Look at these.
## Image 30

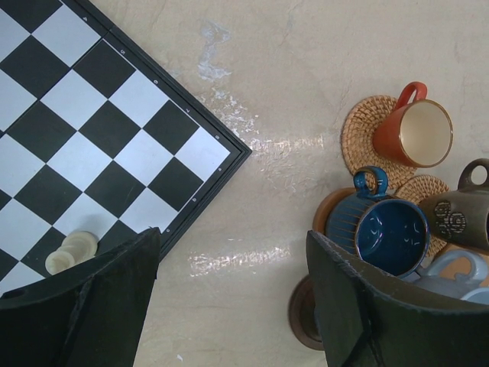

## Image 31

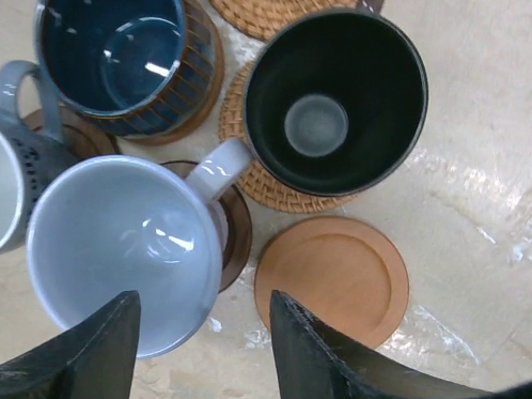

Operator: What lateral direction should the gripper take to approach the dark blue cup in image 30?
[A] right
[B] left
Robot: [A] right
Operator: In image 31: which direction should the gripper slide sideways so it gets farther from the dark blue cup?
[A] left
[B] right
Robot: [B] right
